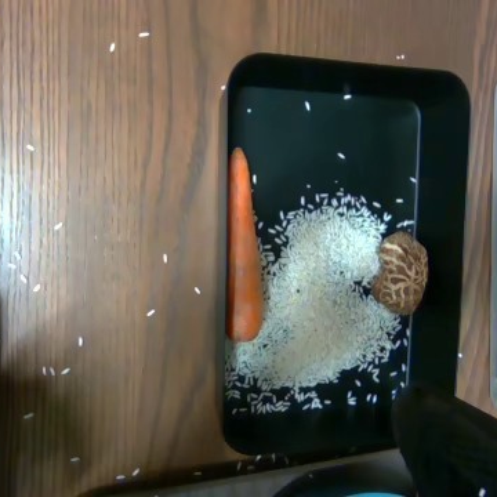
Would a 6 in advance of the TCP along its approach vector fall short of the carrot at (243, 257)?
yes

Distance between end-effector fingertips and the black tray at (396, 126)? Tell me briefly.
I'd put it at 13 in.

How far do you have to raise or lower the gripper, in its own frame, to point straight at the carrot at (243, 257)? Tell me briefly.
The gripper should go 3 in down.

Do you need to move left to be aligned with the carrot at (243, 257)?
no

